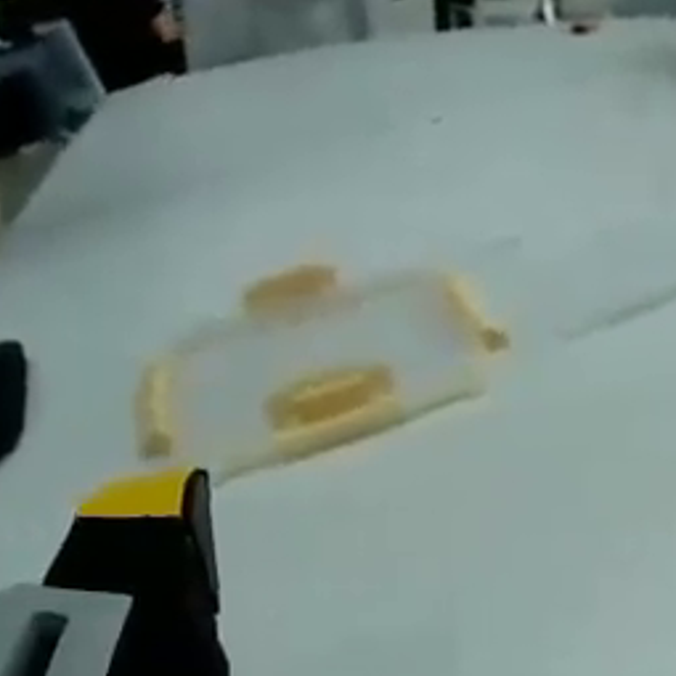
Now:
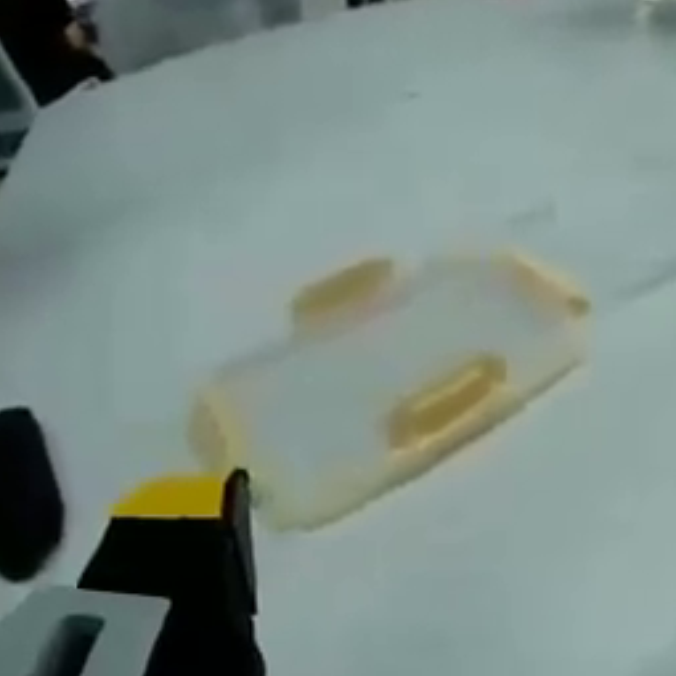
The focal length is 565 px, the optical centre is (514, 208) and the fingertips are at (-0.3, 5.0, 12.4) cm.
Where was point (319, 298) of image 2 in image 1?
[269, 291]
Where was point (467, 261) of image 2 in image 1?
[408, 279]
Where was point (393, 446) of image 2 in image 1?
[276, 428]
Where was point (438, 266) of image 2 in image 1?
[381, 280]
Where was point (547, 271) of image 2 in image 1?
[473, 301]
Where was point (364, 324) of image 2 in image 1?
[305, 322]
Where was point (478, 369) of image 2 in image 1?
[362, 377]
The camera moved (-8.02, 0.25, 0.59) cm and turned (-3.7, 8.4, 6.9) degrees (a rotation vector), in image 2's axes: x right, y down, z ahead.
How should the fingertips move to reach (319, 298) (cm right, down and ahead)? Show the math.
Same point in image 1: (269, 291)
Lens distortion: too large to triangulate
Estimated depth: about 27.1 cm
Right of the camera: about -9.9 cm
Down from the camera: about 4.6 cm
From the fingertips = (right, down, depth) - fingertips = (-9.9, 4.6, 27.1) - (-0.3, 5.0, 12.4) = (-9.6, -0.4, 14.7) cm
Would the fingertips close on that exact spot? no
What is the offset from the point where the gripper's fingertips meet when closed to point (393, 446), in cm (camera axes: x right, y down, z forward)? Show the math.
Same point in image 1: (276, 428)
Lens distortion: too large to triangulate
Estimated depth: about 20.8 cm
Right of the camera: about -4.9 cm
Down from the camera: about 9.5 cm
From the fingertips = (right, down, depth) - fingertips = (-4.9, 9.5, 20.8) - (-0.3, 5.0, 12.4) = (-4.6, 4.5, 8.4) cm
Would the fingertips close on that exact spot? no
